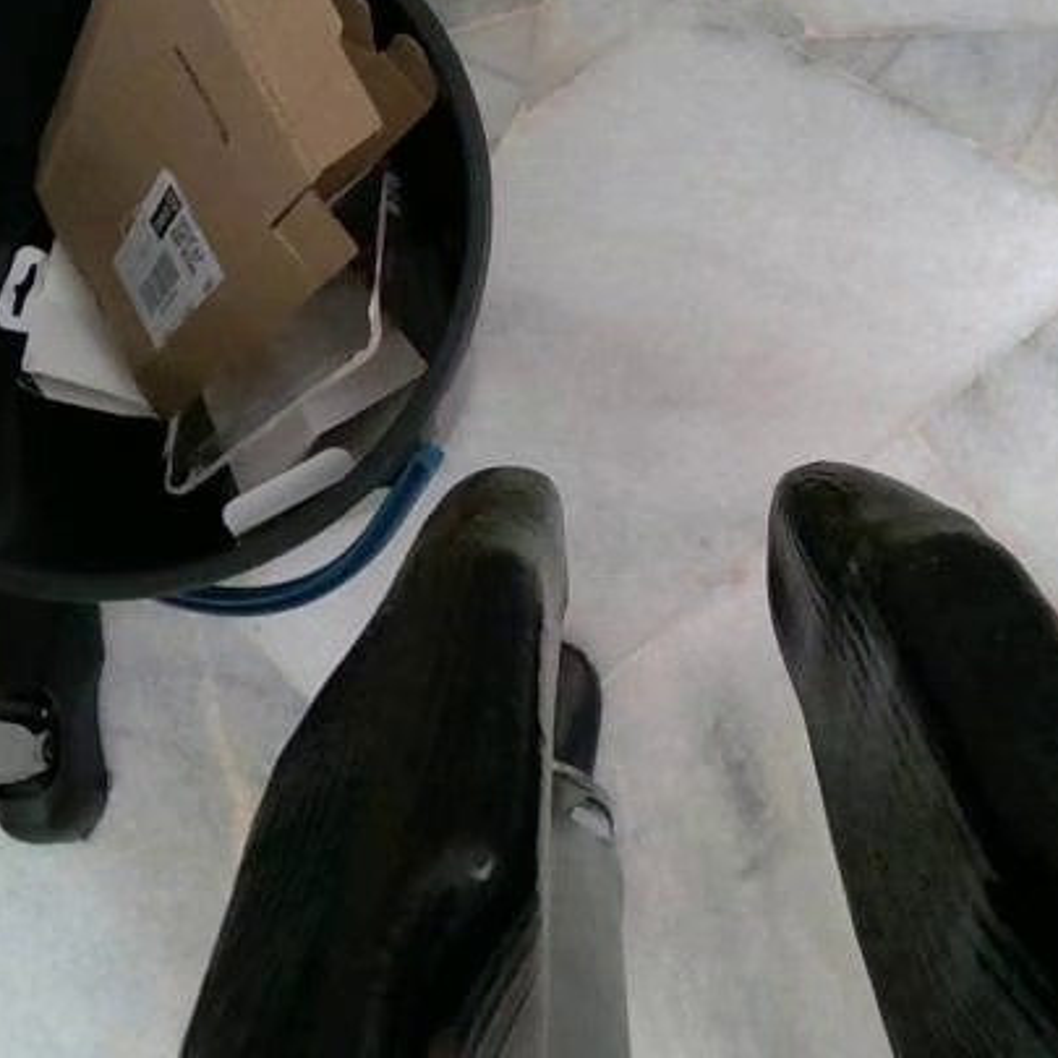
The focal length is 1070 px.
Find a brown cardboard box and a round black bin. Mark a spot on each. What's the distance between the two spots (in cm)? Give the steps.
Brown cardboard box: at (218, 116), depth ≈ 37.6 cm
Round black bin: at (22, 468), depth ≈ 50.7 cm
Gap in the image plane ≈ 18.4 cm
Depth gap = 50.7 - 37.6 = 13.1 cm
Distance = √(gap in the image plane² + depth gap²) = √(18.4² + 13.1²) = 22.6 cm
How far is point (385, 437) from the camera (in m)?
0.400
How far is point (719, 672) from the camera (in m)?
0.644
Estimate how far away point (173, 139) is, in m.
0.401
